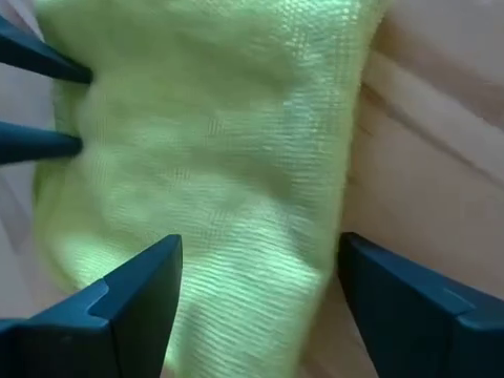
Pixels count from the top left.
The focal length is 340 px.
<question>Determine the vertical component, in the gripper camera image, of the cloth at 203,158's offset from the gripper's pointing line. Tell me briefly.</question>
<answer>Shift 22 mm up to line up.</answer>
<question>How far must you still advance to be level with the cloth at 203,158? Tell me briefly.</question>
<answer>About 29 mm.</answer>
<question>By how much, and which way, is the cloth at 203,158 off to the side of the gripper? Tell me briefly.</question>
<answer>Close to 21 mm left.</answer>
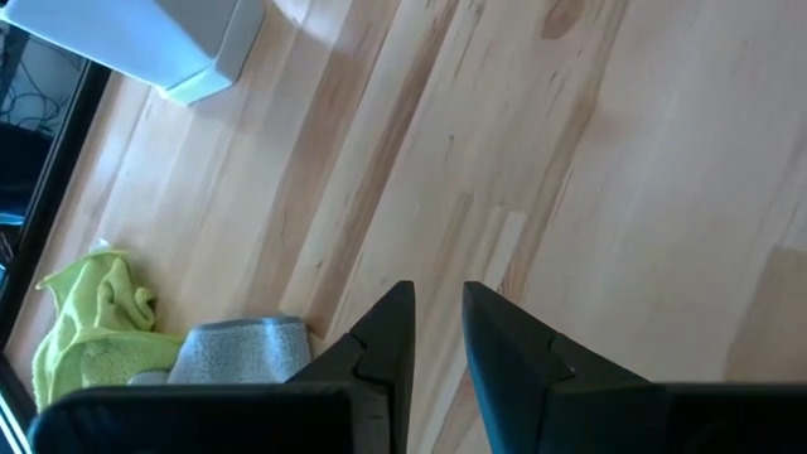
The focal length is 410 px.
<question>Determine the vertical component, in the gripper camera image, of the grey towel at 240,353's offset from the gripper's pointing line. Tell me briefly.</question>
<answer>Shift 114 mm down to line up.</answer>
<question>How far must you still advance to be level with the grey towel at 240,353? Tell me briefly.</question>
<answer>About 129 mm.</answer>
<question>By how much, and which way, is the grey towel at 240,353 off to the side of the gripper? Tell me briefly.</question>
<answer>Close to 121 mm left.</answer>
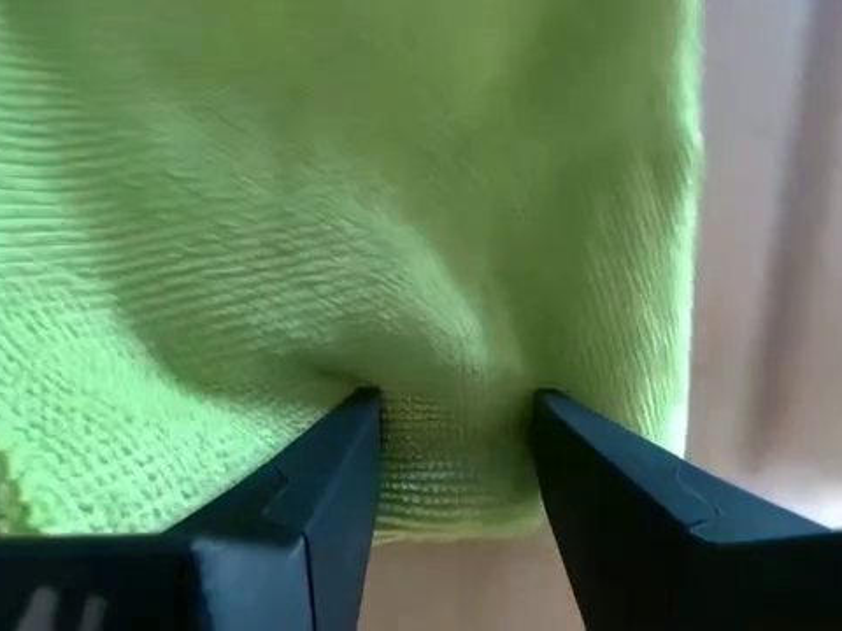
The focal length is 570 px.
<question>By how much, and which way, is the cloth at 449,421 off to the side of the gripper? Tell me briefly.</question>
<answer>Close to 3 mm left.</answer>
